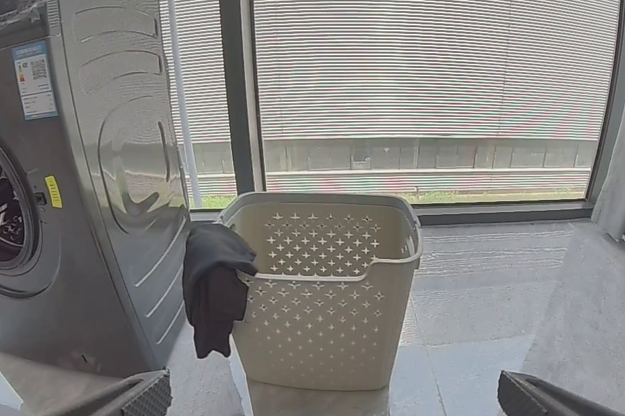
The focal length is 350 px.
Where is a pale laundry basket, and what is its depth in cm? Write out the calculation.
Pixel: (335, 258)
Edges: (318, 389), (320, 193)
Size in the image = sqrt((320 - 318)^2 + (389 - 193)^2) = 196 px
Actual size: about 41.5 cm
Distance = focal length * actual size / size in the image = 350 * 41.5 / 196 = 74.1 cm
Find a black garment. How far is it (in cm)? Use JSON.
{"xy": [217, 254], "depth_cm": 52.8}
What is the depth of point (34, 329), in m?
0.625
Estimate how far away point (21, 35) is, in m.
0.374
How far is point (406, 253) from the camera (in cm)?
68.2
